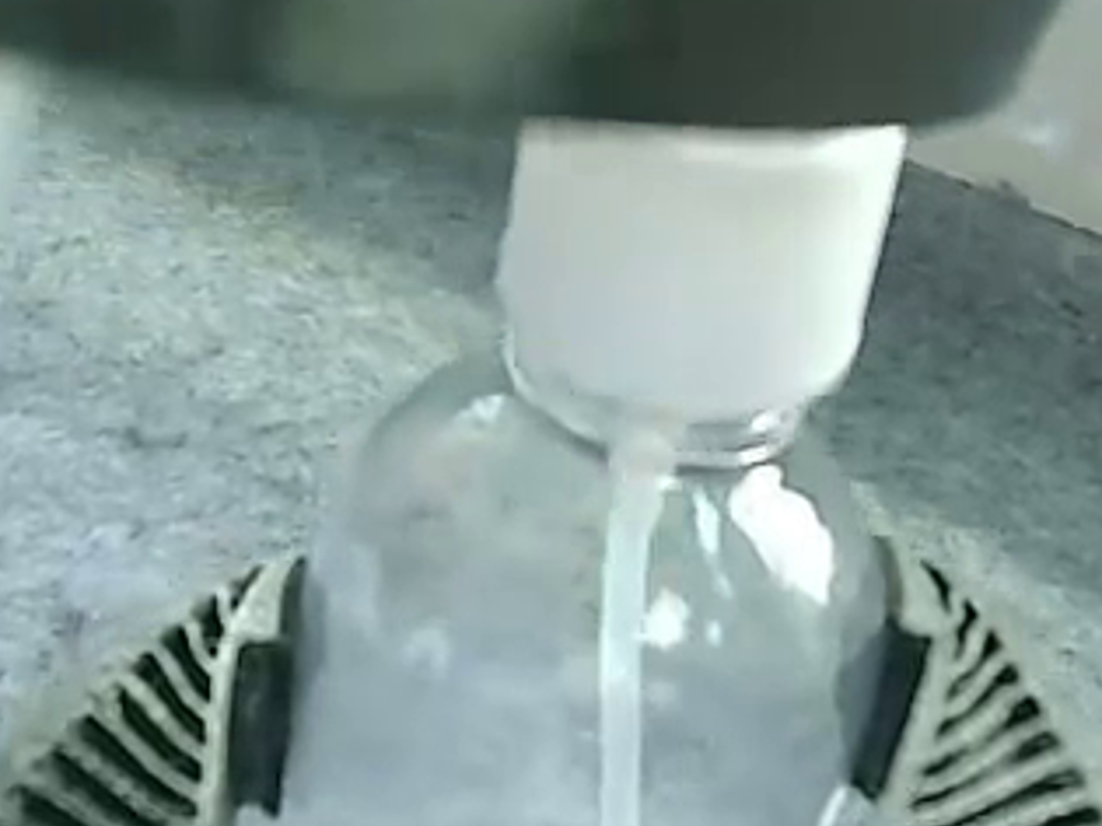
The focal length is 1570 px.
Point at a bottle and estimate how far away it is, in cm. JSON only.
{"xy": [596, 617], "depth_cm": 10.4}
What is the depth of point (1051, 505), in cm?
34.9
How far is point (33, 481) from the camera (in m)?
0.291
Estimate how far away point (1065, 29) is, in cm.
43.7
